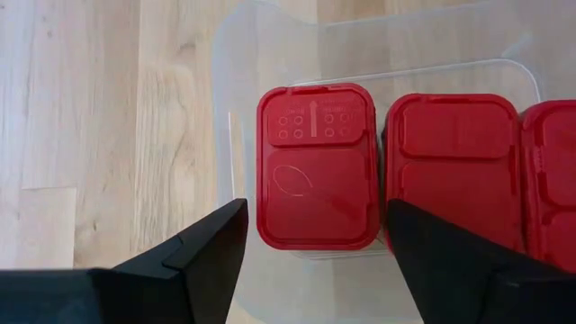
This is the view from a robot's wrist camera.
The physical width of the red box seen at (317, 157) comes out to five centimetres.
